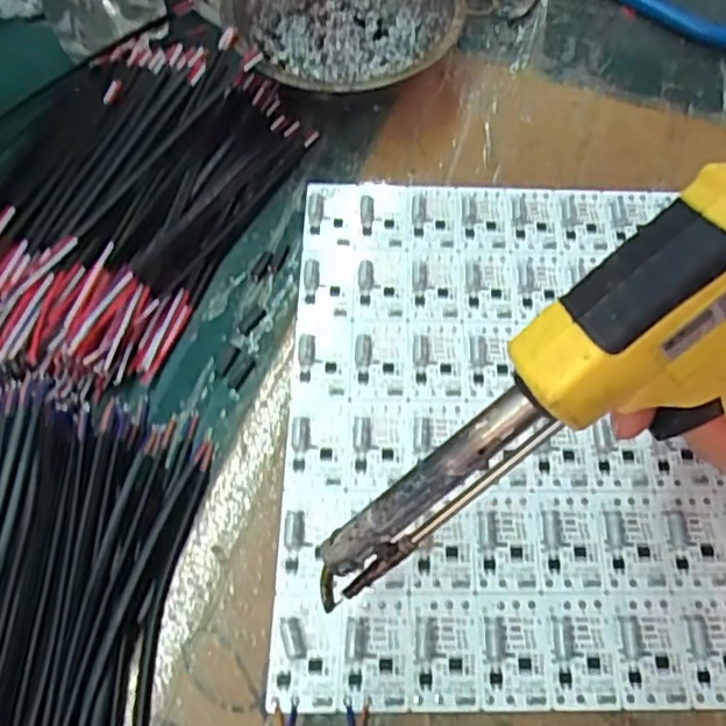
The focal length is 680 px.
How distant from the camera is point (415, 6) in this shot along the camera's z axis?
397mm

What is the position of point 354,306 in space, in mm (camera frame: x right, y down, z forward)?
(-4, -27, 321)

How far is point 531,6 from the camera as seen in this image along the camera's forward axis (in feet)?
1.35

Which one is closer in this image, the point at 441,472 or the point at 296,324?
the point at 441,472

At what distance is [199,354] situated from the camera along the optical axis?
0.32 metres

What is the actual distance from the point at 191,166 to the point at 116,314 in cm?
8.5

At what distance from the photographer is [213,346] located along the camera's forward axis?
0.32 m

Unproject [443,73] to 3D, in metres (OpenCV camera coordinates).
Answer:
(0.047, -0.167, 0.388)

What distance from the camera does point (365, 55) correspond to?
38.0 centimetres

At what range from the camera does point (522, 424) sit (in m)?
0.20

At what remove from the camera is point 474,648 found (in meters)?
0.26

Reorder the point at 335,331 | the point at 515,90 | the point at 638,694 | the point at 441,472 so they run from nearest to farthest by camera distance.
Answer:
1. the point at 441,472
2. the point at 638,694
3. the point at 335,331
4. the point at 515,90

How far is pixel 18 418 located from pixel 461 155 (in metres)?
0.24

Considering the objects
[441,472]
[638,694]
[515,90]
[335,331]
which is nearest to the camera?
[441,472]

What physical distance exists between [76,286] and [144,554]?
0.12 m

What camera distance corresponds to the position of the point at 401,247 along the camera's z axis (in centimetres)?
33.6

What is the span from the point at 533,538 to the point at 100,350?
0.648ft

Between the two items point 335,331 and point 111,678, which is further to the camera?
point 335,331

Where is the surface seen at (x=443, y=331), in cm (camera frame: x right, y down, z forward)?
(3.8, -1.5, 31.5)

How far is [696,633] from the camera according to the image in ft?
0.83

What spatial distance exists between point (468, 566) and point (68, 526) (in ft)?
0.51

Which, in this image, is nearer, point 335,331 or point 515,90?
point 335,331

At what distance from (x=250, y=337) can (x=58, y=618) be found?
13.4cm
